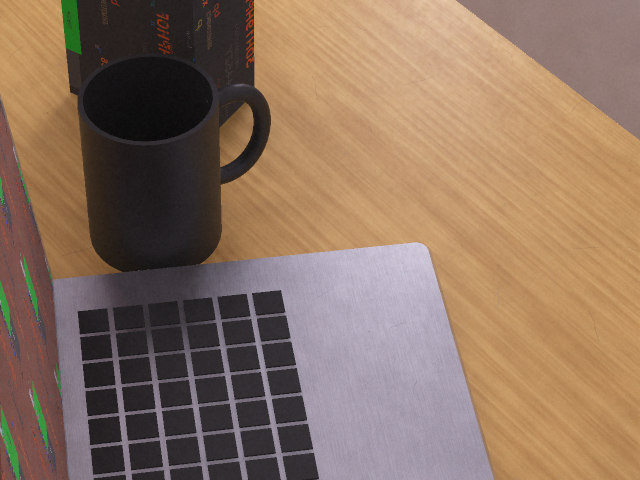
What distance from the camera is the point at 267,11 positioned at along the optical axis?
3.948ft

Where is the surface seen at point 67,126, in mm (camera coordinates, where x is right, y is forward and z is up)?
(-153, 1120, 69)

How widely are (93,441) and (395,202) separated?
249 millimetres

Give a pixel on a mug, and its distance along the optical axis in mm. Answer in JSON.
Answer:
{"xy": [160, 179], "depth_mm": 980}

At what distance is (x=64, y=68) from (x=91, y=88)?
0.163 metres

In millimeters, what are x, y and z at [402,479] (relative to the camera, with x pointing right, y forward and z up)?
(41, 920, -120)

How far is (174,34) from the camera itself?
1.054 m

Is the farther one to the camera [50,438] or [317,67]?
[317,67]

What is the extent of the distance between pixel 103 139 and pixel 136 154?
0.76 inches

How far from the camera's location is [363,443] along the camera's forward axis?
3.070 feet

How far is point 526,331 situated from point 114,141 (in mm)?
247

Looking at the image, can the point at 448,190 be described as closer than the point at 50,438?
No

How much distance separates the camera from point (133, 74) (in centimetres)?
101.9

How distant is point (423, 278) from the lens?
1019 mm

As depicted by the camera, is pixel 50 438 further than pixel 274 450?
No

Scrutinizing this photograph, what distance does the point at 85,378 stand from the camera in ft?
3.154

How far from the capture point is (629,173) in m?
1.100

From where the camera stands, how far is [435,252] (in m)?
1.050
